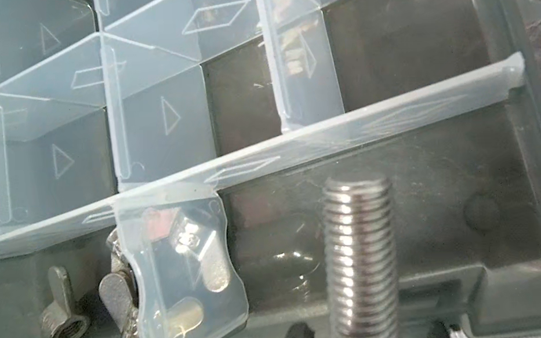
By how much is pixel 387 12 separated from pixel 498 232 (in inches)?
3.88

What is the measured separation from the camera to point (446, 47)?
0.147 metres

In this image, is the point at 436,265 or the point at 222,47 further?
the point at 222,47

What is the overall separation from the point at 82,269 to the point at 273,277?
5.07 inches

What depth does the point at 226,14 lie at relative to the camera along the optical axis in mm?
171

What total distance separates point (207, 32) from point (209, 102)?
0.039 metres

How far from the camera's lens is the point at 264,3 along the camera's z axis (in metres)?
0.130

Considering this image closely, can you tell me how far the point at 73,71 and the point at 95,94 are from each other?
0.033 meters

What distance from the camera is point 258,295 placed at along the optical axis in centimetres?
19.7

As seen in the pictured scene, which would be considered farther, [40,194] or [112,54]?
[40,194]

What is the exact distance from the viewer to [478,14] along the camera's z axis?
140 mm

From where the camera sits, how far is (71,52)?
0.604 ft

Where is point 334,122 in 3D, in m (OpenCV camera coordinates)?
(0.019, -0.013, 0.114)

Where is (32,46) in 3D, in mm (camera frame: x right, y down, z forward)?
(-116, -60, 232)

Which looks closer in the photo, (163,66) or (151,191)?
(151,191)

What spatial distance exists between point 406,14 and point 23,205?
191 millimetres

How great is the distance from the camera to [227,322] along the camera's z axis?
0.186m

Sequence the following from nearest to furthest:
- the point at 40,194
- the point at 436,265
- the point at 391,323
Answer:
the point at 391,323 → the point at 436,265 → the point at 40,194

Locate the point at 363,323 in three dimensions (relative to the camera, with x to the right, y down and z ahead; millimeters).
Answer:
(20, 30, 81)

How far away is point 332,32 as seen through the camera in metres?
0.175

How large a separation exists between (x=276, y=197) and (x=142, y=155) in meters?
0.058

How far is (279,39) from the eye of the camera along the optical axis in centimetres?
13.3

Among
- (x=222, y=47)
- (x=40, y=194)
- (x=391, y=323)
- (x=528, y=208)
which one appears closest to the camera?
(x=391, y=323)
